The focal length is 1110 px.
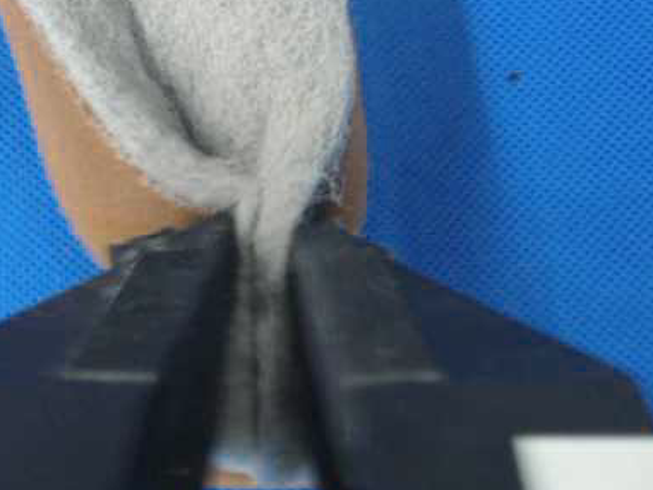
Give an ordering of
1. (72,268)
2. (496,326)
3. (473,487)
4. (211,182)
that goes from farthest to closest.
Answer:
(72,268), (211,182), (496,326), (473,487)

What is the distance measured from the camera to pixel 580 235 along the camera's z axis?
7.72 inches

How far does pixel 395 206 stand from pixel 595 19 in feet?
0.165

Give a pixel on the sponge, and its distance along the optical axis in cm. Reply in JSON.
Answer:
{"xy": [192, 28], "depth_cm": 15.9}

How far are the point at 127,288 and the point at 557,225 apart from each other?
10.6 centimetres

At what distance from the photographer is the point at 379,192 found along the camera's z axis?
195mm

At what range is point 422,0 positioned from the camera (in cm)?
20.0

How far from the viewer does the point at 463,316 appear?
0.323 ft

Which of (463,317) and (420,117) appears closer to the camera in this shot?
(463,317)

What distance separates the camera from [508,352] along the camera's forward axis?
8.9 centimetres

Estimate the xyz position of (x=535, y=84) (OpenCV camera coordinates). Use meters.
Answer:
(0.037, -0.029, 0.199)

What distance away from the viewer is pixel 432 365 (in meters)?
0.086

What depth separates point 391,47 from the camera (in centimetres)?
19.8

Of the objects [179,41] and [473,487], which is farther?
[179,41]

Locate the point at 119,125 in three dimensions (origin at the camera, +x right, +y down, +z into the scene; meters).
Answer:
(-0.029, -0.017, 0.155)

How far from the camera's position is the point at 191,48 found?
0.523 feet

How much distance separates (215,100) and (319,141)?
19mm
